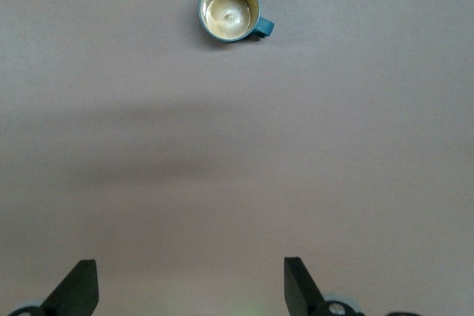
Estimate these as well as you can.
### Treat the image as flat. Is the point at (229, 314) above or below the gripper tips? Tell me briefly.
In the image, the point at (229, 314) is below the gripper tips.

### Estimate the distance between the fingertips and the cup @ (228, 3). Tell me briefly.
44.7 cm in a straight line.

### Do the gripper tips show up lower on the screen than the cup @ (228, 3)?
Yes.

